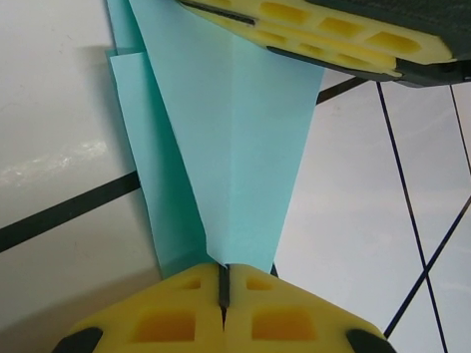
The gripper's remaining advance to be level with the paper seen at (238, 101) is 4 cm.
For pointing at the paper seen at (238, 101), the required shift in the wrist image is up.
